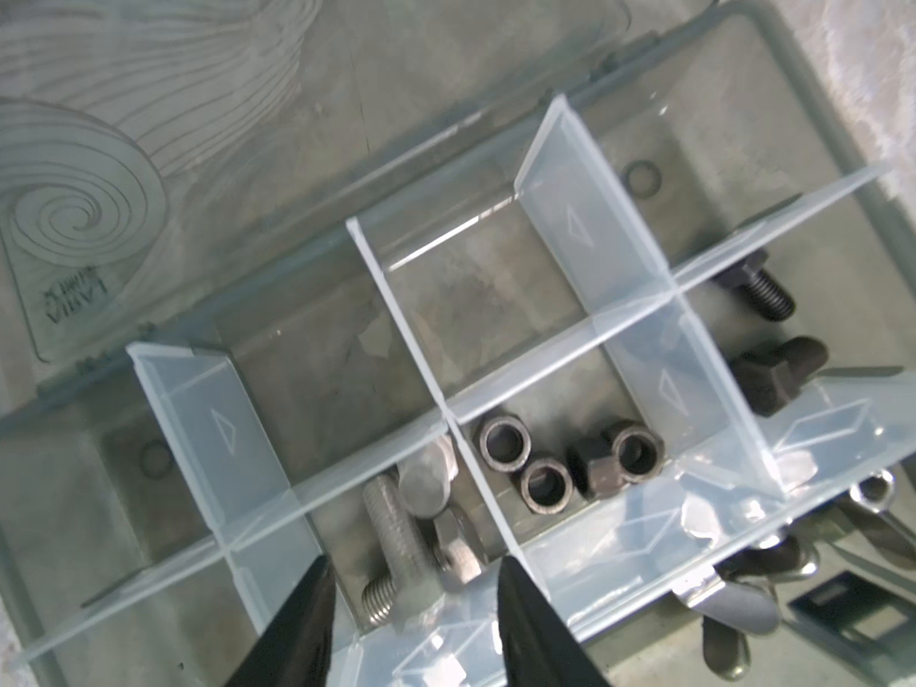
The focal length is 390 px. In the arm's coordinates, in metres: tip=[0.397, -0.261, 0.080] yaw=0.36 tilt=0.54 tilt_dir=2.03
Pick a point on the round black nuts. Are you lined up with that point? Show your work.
Round black nuts: at (545, 471)
Going straight down, the gripper lands at: (419, 499)
Gap right in the picture ≈ 0.052 m
Gap up in the picture ≈ 0.009 m
Picture right, in the arm's axes = (cos(yaw), sin(yaw)) = (cos(0.36), sin(0.36)) = (0.936, 0.352)
Picture up, in the arm's axes = (-sin(yaw), cos(yaw)) = (-0.352, 0.936)
Move = gap right · picture right + gap up · picture up = 0.052 · (0.936, 0.352) + 0.009 · (-0.352, 0.936) = (0.046, 0.027) m
New position = tip + move = (0.397, -0.261) + (0.046, 0.027) = (0.443, -0.234) m
Distance to move = √(0.046² + 0.027²) = 0.053 m
Lined up (within 0.02 m)? 0.053 ≥ 0.02, so no
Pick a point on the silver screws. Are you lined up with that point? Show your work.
Silver screws: at (395, 546)
Going straight down, the gripper lands at: (419, 499)
Gap right in the picture ≈ -0.011 m
Gap up in the picture ≈ -0.020 m
Picture right, in the arm's axes = (cos(yaw), sin(yaw)) = (cos(0.36), sin(0.36)) = (0.936, 0.352)
Picture up, in the arm's axes = (-sin(yaw), cos(yaw)) = (-0.352, 0.936)
Move = gap right · picture right + gap up · picture up = -0.011 · (0.936, 0.352) + (-0.020) · (-0.352, 0.936) = (-0.003, -0.023) m
New position = tip + move = (0.397, -0.261) + (-0.003, -0.023) = (0.394, -0.284) m
Distance to move = √((-0.003)² + (-0.023)²) = 0.023 m
Lined up (within 0.02 m)? 0.023 ≥ 0.02, so no
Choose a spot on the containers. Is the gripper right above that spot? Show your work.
Containers: at (468, 285)
Going straight down, the gripper lands at: (419, 499)
Gap right in the picture ≈ 0.020 m
Gap up in the picture ≈ 0.082 m
Picture right, in the arm's axes = (cos(yaw), sin(yaw)) = (cos(0.36), sin(0.36)) = (0.936, 0.352)
Picture up, in the arm's axes = (-sin(yaw), cos(yaw)) = (-0.352, 0.936)
Move = gap right · picture right + gap up · picture up = 0.020 · (0.936, 0.352) + 0.082 · (-0.352, 0.936) = (-0.010, 0.084) m
New position = tip + move = (0.397, -0.261) + (-0.010, 0.084) = (0.387, -0.177) m
Distance to move = √((-0.010)² + 0.084²) = 0.085 m
Lined up (within 0.02 m)? 0.085 ≥ 0.02, so no
